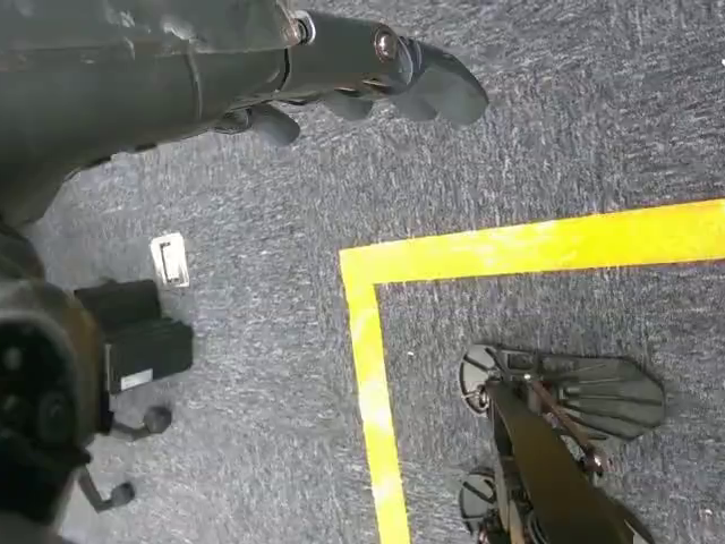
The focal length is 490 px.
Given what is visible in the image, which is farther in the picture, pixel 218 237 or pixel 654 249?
pixel 218 237

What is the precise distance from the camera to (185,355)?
100.7cm

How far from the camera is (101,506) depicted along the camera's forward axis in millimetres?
1310

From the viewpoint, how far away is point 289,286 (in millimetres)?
819

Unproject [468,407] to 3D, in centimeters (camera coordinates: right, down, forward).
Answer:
(14.0, 17.8, 63.6)

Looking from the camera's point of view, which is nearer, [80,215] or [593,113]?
[593,113]

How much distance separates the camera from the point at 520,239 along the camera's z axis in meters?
0.572

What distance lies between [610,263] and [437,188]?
0.739 feet

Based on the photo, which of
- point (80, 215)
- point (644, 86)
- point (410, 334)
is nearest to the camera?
point (644, 86)

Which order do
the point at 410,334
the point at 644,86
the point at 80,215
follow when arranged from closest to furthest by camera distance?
the point at 644,86, the point at 410,334, the point at 80,215

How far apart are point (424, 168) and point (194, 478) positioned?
33.90 inches

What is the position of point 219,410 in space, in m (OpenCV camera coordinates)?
(-0.289, 0.280, 0.979)

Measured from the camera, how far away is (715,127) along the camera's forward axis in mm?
458

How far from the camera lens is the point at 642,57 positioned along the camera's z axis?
487mm

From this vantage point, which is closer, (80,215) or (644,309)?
(644,309)

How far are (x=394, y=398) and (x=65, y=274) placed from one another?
1048 millimetres

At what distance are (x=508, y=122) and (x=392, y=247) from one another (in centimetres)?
22.3

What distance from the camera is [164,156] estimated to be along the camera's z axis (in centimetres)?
98.5

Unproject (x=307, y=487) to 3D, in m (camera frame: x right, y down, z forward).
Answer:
(-0.097, 0.383, 0.857)

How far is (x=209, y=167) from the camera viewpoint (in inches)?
35.67

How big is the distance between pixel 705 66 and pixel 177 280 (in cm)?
92.4

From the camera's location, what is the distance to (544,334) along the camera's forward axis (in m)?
0.565
